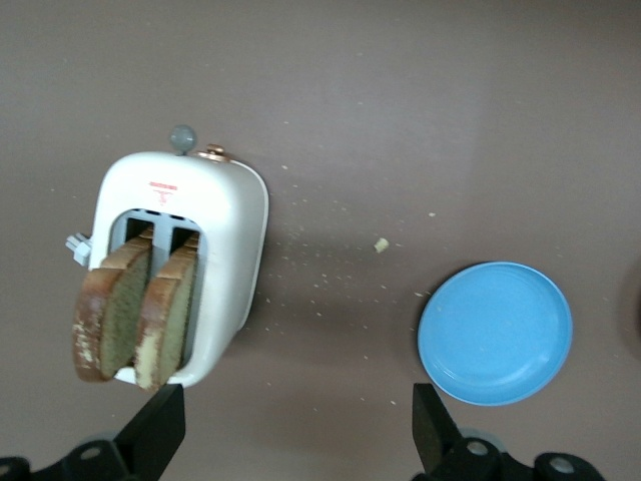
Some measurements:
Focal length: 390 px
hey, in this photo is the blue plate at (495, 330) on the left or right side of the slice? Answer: right
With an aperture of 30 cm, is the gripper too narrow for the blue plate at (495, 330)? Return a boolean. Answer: false
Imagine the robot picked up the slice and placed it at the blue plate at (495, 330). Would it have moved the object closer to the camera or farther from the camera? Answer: farther
